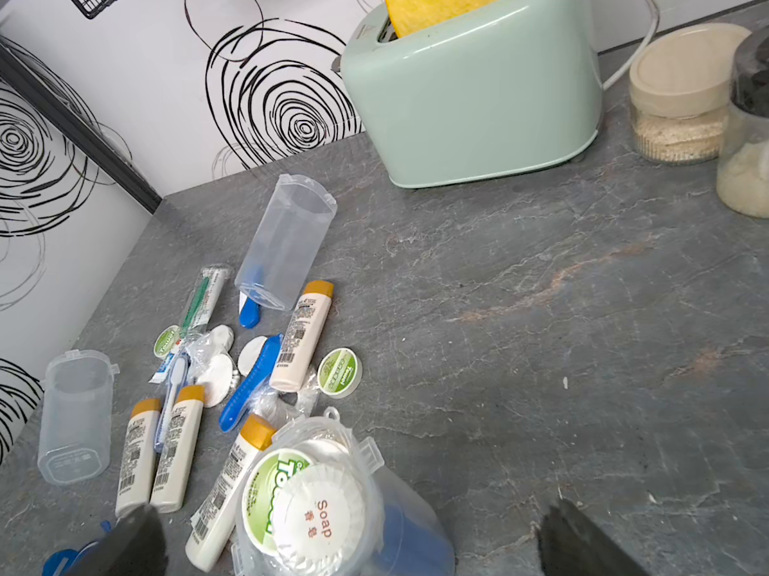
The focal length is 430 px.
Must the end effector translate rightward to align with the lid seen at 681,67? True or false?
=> True
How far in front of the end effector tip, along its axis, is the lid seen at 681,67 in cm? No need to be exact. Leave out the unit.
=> 30
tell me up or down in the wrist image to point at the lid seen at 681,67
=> up
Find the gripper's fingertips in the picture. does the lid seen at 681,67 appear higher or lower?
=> Higher
